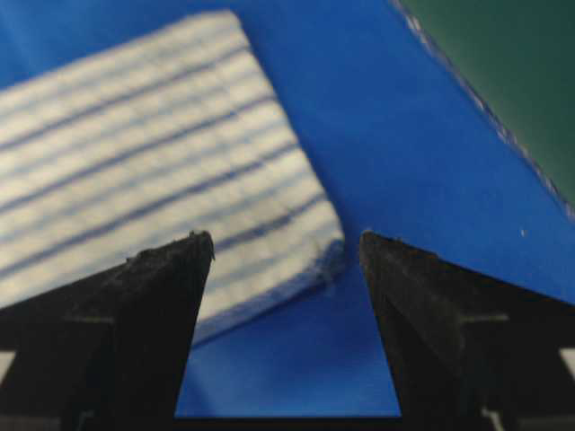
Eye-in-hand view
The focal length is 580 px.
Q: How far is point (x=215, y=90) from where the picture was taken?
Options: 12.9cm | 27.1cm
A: 27.1cm
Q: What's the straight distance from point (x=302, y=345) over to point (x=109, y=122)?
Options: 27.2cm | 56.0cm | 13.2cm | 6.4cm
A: 13.2cm
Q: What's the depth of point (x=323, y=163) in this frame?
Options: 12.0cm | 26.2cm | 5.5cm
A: 26.2cm
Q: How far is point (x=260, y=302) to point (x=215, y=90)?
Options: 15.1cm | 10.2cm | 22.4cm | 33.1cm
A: 10.2cm
